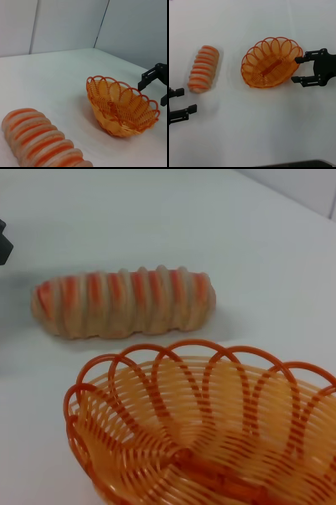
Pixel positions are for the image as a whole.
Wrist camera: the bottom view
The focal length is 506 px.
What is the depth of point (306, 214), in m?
0.643
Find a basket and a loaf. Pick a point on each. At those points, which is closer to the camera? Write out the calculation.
Basket: at (225, 430), depth ~ 31.6 cm
Loaf: at (125, 303), depth ~ 38.4 cm
Compare the depths: 31.6 < 38.4
Closer: basket
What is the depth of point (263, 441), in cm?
30.9
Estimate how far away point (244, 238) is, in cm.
58.2
